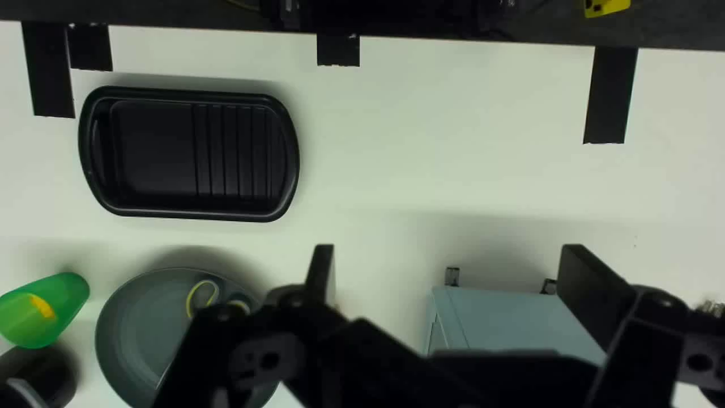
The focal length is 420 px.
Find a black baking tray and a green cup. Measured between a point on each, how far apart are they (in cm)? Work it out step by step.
Black baking tray: at (190, 152), depth ≈ 51.2 cm
Green cup: at (41, 306), depth ≈ 48.9 cm
Difference across the image ≈ 24.7 cm
Depth difference = 51.2 - 48.9 = 2.3 cm
Total distance = √(difference across the image² + depth difference²) = √(24.7² + 2.3²) = 24.8 cm
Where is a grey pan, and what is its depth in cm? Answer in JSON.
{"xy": [142, 326], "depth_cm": 57.5}
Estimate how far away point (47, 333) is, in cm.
49.0
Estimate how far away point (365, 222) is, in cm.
53.7
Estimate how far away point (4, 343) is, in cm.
59.1
